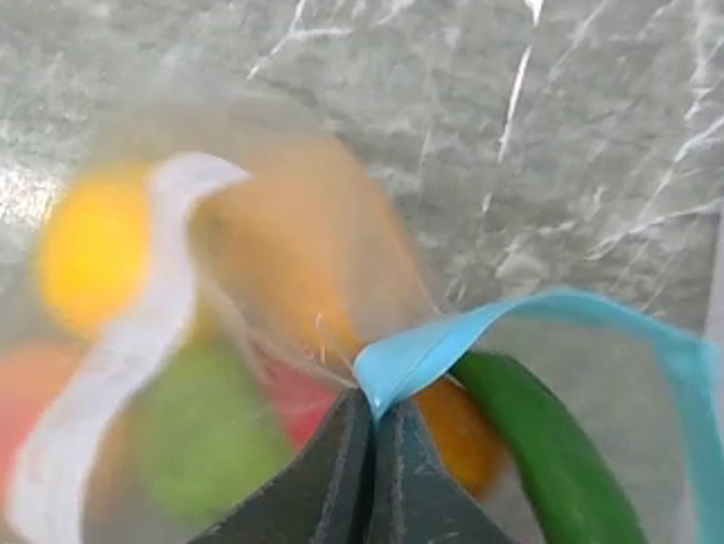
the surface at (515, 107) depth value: 42.6 centimeters.
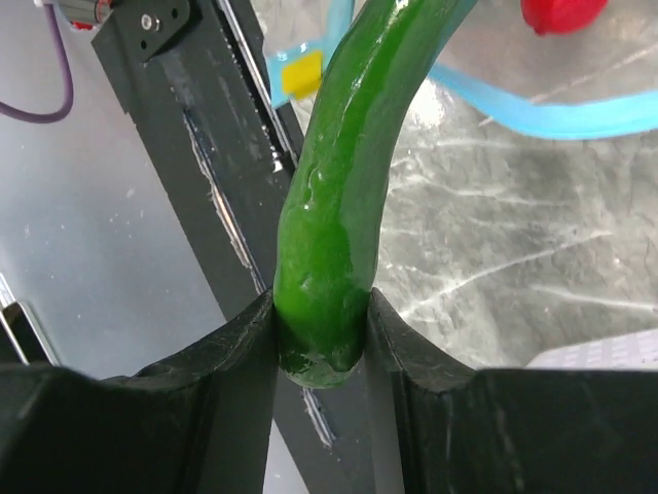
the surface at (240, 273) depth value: 32.8 centimeters.
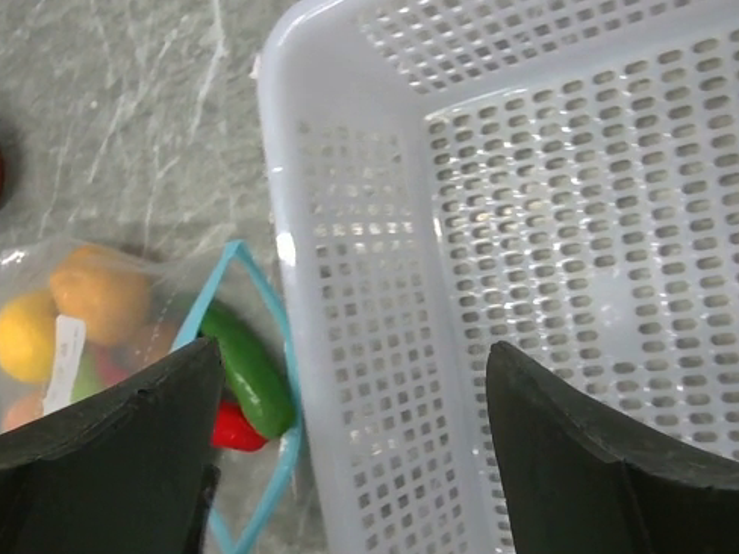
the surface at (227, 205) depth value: 44.2 centimeters.
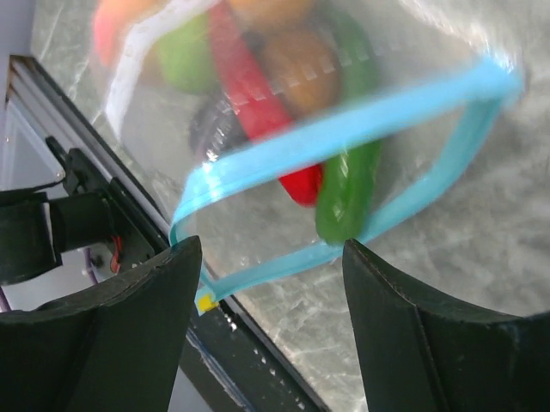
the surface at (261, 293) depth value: 31.2 centimeters.
